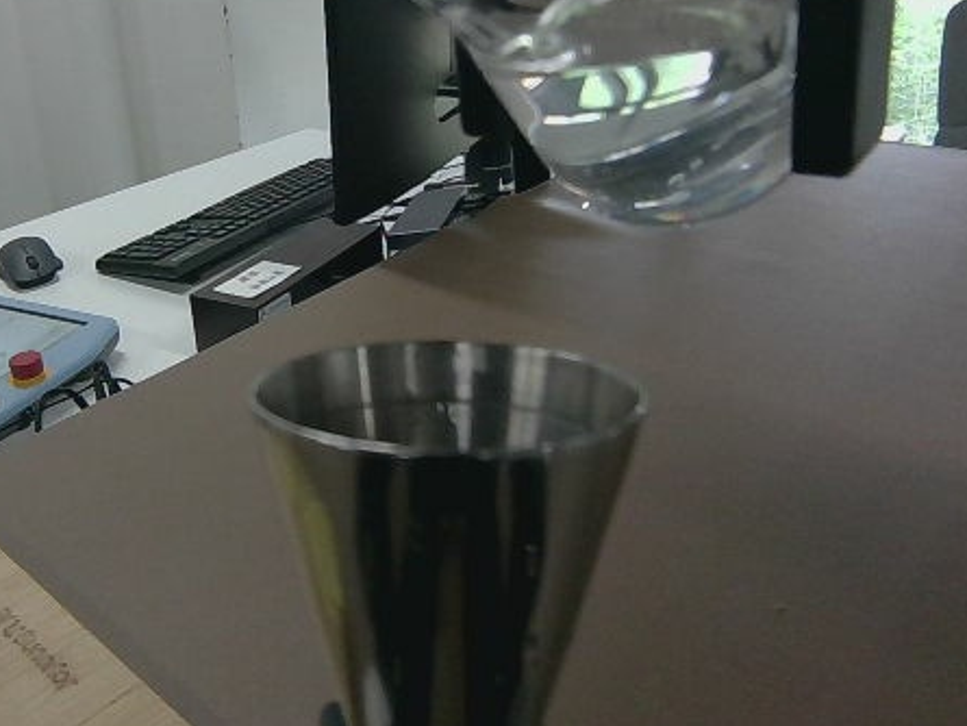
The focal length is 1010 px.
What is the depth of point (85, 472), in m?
0.622
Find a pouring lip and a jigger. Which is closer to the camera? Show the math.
Pouring lip: pixel (624, 422), depth: about 19.3 cm
Jigger: pixel (450, 470), depth: about 14.7 cm
Depths: 14.7 < 19.3
Closer: jigger
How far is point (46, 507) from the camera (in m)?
0.590
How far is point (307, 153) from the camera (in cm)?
165.0
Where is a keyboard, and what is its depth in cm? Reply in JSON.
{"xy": [209, 238], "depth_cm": 121.6}
